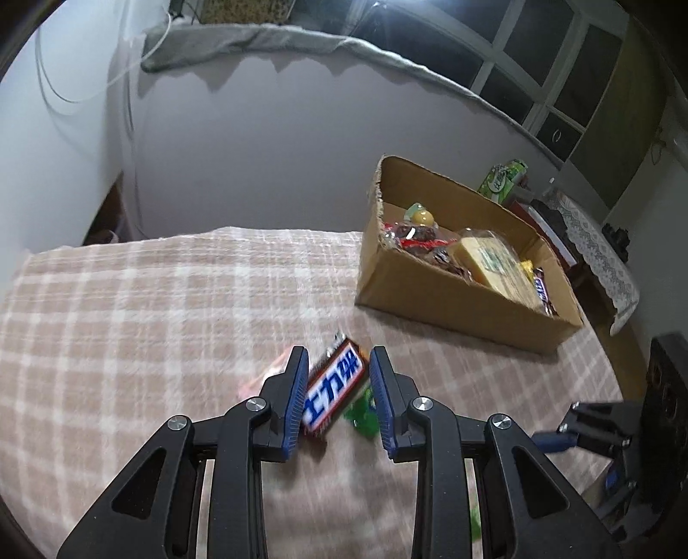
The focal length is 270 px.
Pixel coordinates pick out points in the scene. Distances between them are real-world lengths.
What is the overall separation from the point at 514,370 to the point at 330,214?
0.644 meters

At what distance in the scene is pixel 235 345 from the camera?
0.159 metres

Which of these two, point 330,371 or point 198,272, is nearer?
point 330,371

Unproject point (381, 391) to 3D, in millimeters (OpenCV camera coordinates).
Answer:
(15, 38, 88)

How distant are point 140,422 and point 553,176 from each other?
147.0 cm

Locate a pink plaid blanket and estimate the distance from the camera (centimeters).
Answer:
[150,301], 15.5 centimeters

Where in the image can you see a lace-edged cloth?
(602, 245)

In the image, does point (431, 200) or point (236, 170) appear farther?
point (236, 170)

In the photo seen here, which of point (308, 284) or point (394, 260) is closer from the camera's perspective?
point (394, 260)

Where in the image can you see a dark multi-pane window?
(537, 64)

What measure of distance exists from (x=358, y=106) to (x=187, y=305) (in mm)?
568

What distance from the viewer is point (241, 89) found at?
40.2 cm

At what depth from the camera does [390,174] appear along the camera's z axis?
0.281 m

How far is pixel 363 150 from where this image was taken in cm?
60.9

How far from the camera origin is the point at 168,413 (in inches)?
4.64

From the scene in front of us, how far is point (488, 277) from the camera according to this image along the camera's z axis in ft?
0.734

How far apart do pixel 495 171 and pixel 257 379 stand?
0.969 meters

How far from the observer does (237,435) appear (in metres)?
0.063

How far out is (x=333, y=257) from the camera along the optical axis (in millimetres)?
233

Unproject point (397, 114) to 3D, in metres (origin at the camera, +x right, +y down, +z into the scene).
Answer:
(0.144, -0.425, 0.543)
